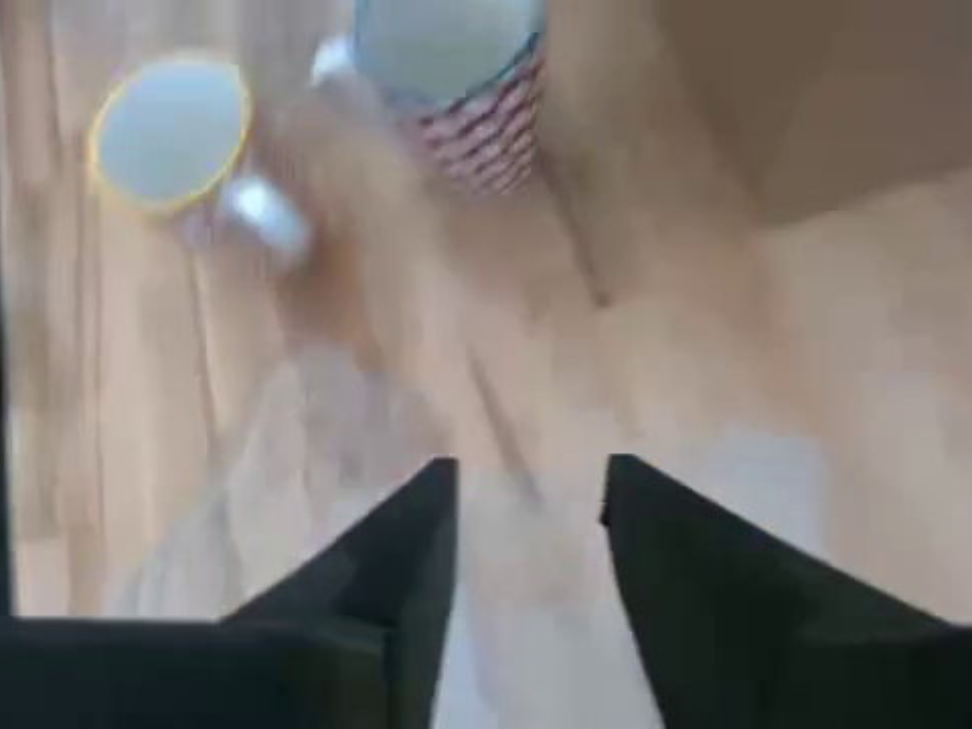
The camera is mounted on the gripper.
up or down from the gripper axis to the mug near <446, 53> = up
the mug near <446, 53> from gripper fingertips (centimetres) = 24.8
